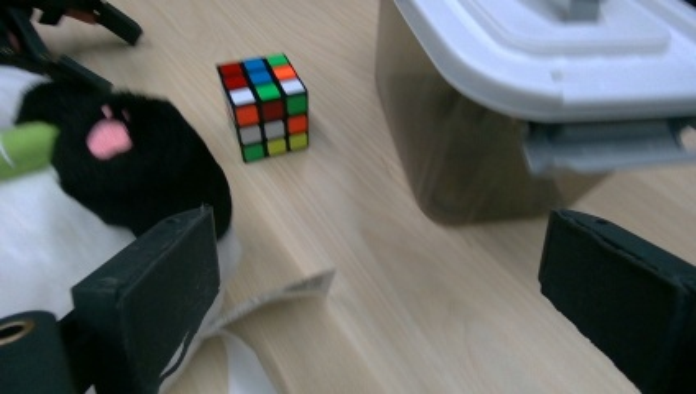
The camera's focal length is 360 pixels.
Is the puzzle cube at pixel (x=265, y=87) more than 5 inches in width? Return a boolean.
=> false
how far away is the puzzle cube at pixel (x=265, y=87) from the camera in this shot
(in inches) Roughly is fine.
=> about 10 inches
